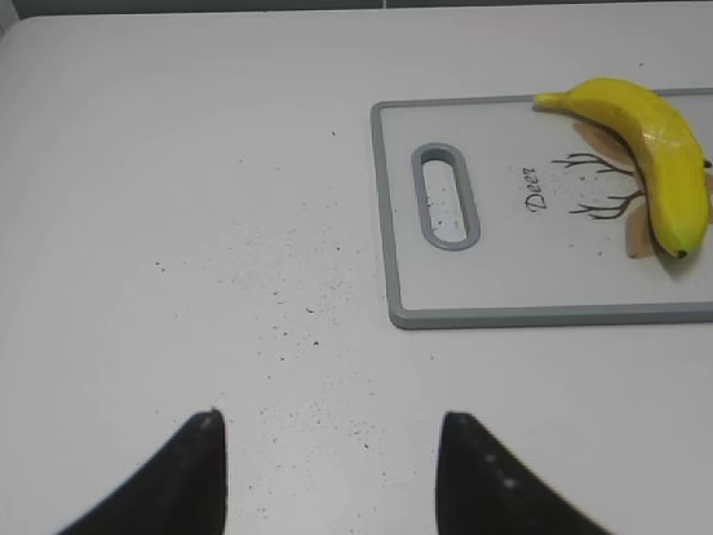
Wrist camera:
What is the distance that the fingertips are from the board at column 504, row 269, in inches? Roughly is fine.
approx. 13 inches
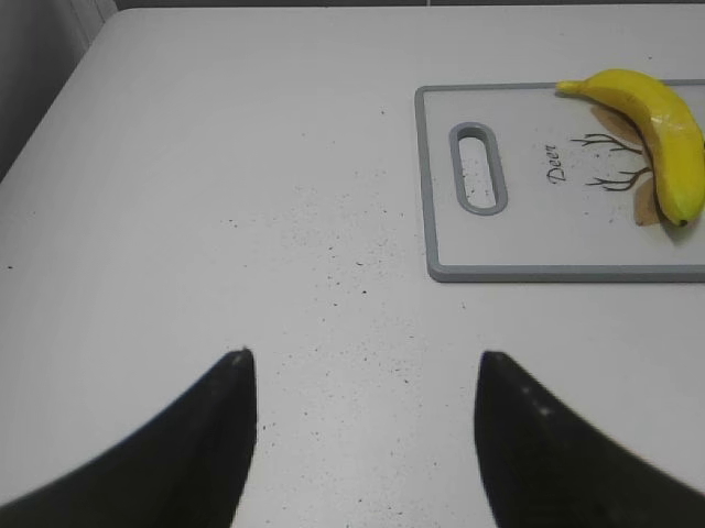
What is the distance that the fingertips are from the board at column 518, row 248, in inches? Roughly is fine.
approx. 12 inches
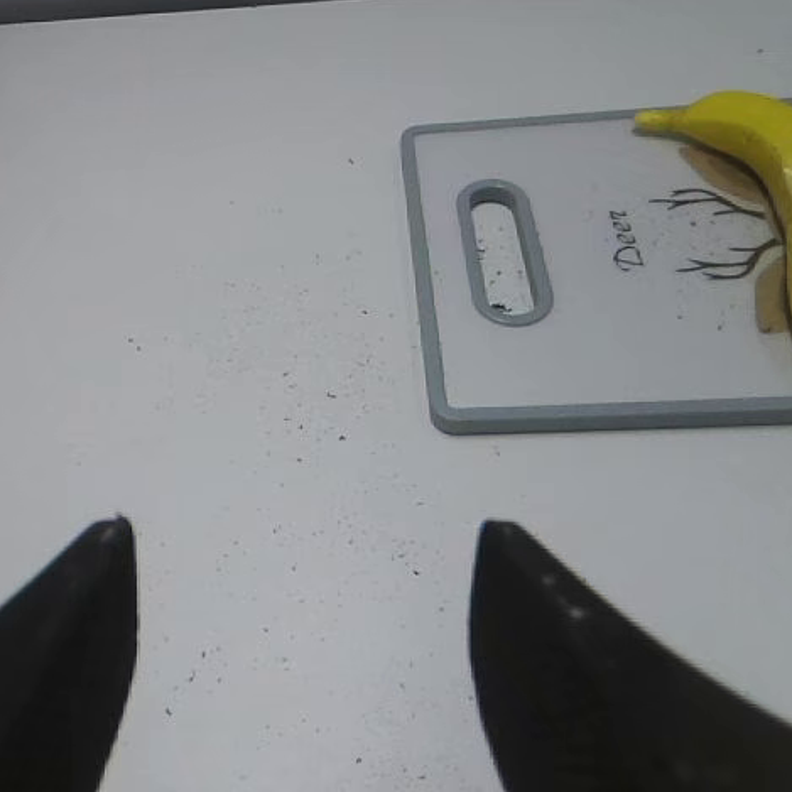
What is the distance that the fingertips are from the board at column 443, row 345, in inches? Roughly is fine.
approx. 12 inches
